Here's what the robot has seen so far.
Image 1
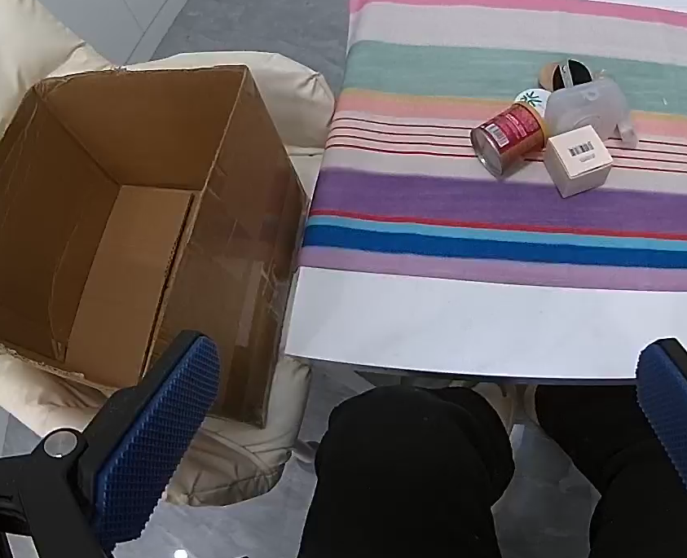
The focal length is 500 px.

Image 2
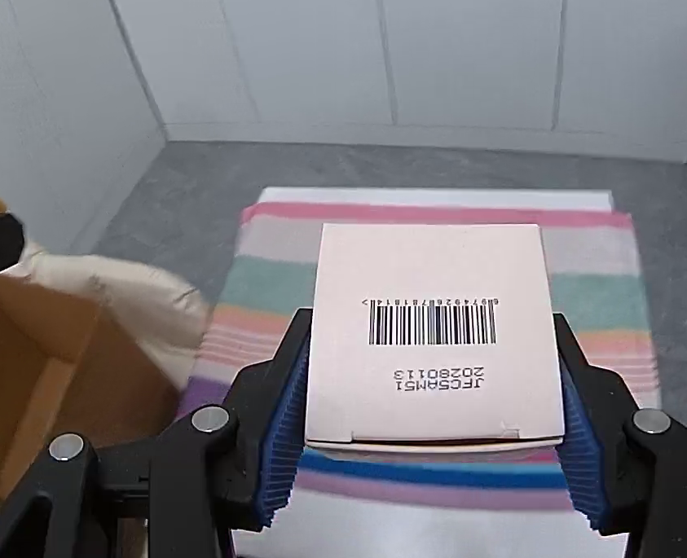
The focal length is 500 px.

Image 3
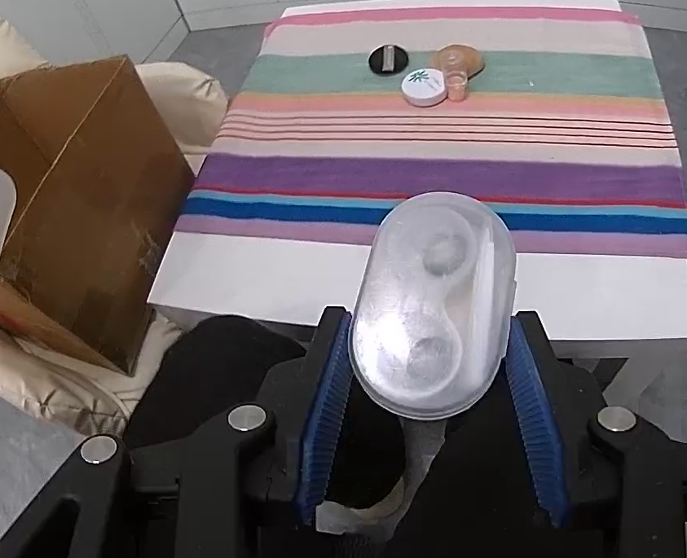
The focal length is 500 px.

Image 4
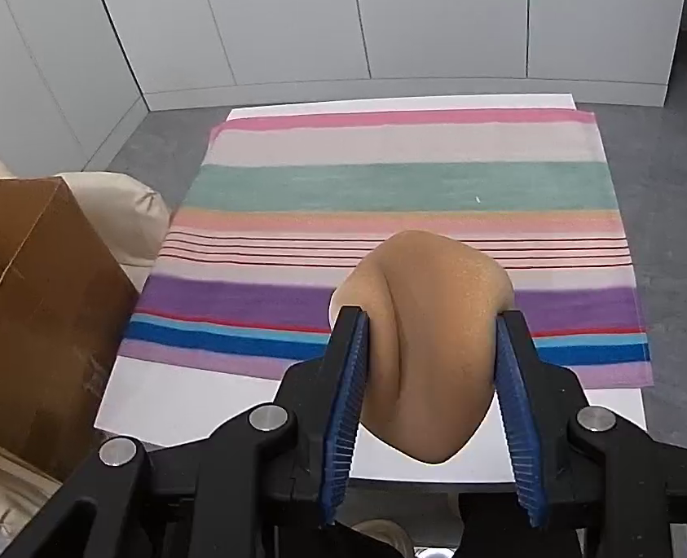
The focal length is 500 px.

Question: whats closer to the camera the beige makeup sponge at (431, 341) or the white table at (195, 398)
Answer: beige makeup sponge

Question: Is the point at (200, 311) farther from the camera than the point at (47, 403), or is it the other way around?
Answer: point at (200, 311)

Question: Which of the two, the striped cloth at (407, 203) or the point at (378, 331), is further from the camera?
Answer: striped cloth at (407, 203)

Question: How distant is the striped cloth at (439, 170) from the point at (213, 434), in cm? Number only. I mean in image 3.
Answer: 47.0

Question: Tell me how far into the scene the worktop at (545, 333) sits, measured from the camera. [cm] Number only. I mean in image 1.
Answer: 43.7

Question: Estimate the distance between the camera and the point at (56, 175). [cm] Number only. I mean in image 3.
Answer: 40.6

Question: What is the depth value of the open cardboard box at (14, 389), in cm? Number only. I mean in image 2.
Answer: 65.9

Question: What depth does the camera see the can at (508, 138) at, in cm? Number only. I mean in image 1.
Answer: 45.3

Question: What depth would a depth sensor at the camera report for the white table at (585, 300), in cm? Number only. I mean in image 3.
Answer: 40.6

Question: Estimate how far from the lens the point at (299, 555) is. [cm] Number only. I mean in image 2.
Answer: 47.2

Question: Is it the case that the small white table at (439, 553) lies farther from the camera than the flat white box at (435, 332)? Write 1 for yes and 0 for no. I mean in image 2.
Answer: 1

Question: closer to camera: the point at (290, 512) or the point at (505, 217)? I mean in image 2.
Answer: point at (290, 512)

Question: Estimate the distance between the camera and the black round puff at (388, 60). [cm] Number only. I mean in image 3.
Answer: 60.1

